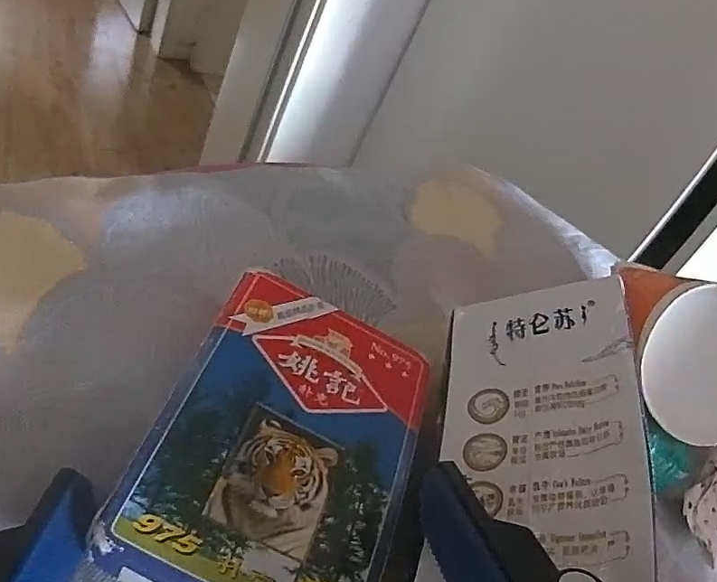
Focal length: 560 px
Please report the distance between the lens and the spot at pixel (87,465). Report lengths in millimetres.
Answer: roughly 115 millimetres
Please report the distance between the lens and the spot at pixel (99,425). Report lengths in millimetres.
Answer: roughly 123 millimetres
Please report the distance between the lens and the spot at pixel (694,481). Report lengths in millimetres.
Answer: roughly 194 millimetres
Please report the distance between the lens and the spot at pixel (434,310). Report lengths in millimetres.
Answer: roughly 208 millimetres
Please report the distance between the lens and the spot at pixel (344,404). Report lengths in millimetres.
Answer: roughly 135 millimetres
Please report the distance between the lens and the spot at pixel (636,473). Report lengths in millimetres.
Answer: roughly 109 millimetres
